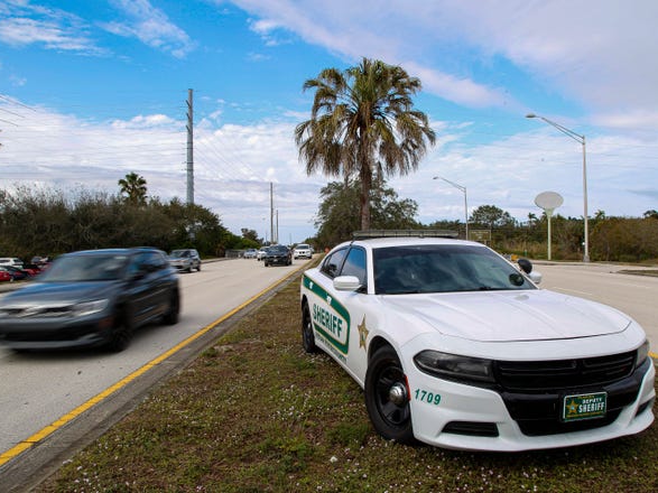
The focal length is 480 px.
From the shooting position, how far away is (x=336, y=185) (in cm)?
4470

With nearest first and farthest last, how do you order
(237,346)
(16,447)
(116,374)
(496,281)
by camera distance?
(16,447) → (496,281) → (116,374) → (237,346)

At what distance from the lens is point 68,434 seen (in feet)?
12.7

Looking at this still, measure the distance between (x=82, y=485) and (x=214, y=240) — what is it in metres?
65.5

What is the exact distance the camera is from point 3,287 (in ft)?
70.9

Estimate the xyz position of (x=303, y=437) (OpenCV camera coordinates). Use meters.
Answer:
(-0.19, 1.44, 3.58)

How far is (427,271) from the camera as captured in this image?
443cm

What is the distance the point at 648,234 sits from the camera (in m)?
39.3

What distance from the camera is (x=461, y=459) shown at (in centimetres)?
309

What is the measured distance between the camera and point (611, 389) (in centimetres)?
290

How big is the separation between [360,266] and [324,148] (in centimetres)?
1280

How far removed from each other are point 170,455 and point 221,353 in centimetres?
308

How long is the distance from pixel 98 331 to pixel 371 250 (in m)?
4.07

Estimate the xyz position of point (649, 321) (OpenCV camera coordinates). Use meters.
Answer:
(5.80, 1.35, 8.67)

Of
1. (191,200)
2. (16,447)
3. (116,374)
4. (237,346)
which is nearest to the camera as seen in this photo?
(16,447)

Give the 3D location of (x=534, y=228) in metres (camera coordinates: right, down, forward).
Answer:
(29.17, -2.63, 68.00)

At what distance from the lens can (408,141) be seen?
16.8 meters

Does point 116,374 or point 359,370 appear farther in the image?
point 116,374

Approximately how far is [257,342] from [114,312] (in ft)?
6.75

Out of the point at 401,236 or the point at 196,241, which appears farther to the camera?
the point at 196,241

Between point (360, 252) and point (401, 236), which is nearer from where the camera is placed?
point (360, 252)

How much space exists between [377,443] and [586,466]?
133 cm

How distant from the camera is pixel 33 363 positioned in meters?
6.39
